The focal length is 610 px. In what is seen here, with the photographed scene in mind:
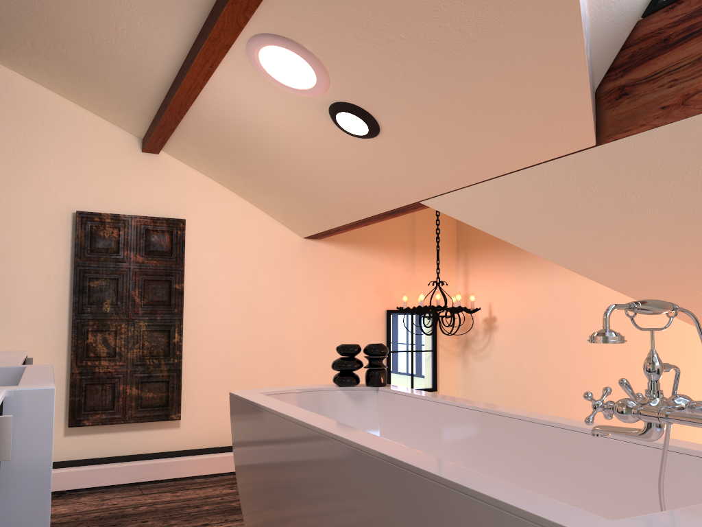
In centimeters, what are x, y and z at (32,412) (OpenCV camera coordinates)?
(-55, 22, 106)

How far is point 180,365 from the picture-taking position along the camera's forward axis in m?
3.85

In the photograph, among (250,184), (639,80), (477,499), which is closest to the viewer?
(477,499)

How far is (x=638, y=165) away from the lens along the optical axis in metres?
1.96

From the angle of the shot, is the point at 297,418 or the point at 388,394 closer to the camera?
the point at 297,418

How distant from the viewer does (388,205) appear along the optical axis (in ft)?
10.5

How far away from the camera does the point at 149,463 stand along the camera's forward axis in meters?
3.59

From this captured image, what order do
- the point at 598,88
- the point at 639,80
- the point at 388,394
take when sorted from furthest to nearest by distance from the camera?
the point at 388,394 > the point at 598,88 > the point at 639,80

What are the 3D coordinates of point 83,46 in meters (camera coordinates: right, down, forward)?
(-1.31, -1.18, 2.97)

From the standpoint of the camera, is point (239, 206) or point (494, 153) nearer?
point (494, 153)

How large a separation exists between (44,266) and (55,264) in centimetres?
6

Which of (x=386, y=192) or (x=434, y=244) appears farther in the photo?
(x=434, y=244)

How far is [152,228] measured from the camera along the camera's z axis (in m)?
3.82

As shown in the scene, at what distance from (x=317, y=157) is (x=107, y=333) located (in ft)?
5.60

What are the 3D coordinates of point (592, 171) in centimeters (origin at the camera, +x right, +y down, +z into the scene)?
(84, -40, 211)

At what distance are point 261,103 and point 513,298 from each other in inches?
93.1

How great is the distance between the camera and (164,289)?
3.82m

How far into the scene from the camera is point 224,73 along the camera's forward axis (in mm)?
2692

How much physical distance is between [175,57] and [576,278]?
2638mm

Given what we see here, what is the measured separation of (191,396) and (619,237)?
110 inches

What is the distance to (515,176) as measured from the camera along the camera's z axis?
2.40 metres

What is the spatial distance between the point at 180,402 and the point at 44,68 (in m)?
2.10

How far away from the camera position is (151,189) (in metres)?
3.89
